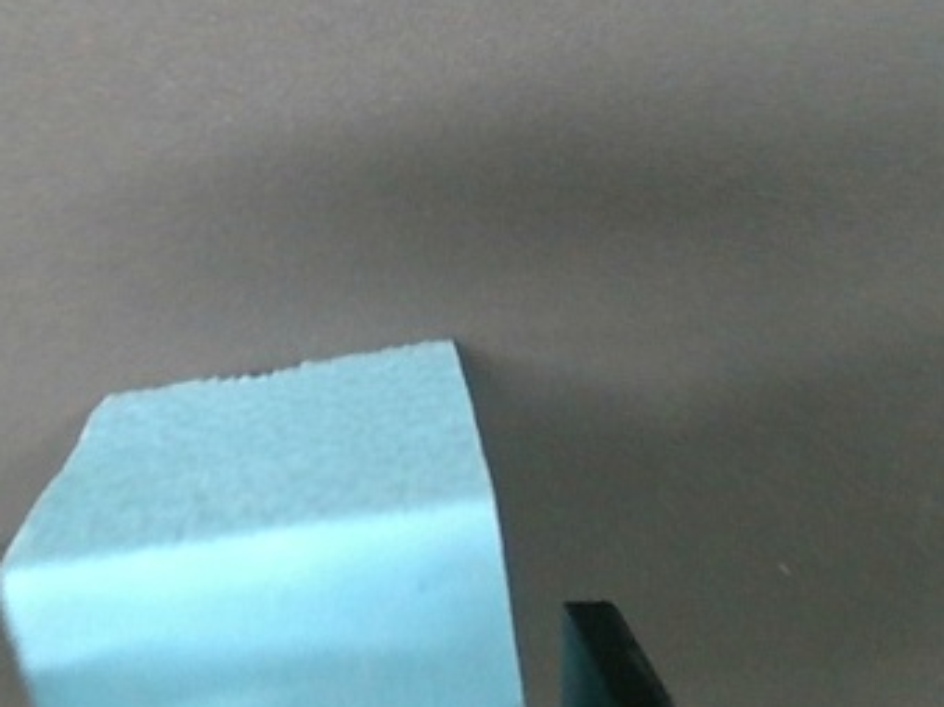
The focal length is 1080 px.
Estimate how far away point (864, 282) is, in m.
0.168
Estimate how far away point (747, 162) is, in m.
0.165
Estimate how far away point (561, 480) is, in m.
0.177
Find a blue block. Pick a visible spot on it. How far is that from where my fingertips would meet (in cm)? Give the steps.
Where the fingertips would meet: at (250, 676), depth ≈ 16.4 cm
Blue block: at (257, 577), depth ≈ 11.6 cm
Forward = object depth - fingertip depth = 11.6 - 16.4 = -4.8 cm
Right of the fingertips ≈ 0.4 cm
Down from the fingertips ≈ -2.9 cm
Total distance = sqrt(forward^2 + right^2 + down^2) = sqrt((-4.8)^2 + 0.4^2 + (-2.9)^2) = 5.6 cm
